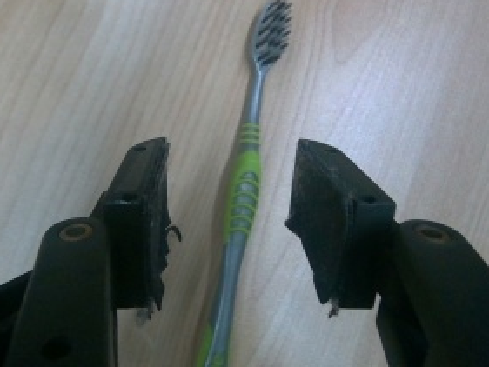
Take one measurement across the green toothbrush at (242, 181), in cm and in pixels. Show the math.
Real size ≈ 1.3 cm
Edge pixels: (228, 179), (259, 185)
Size in pixels = √((259 − 228)² + (185 − 179)²) = 32 px
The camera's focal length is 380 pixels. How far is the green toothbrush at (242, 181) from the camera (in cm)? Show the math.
Distance from the camera = focal length × real size / size in pixels = 380 × 1.3 / 32 = 15.4 cm
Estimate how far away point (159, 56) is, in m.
0.17
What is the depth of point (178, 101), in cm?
16.6
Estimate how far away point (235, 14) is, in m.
0.17
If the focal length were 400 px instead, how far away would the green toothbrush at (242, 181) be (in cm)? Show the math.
Distance from the camera = focal length × real size / size in pixels = 400 × 1.3 / 32 = 16.2 cm
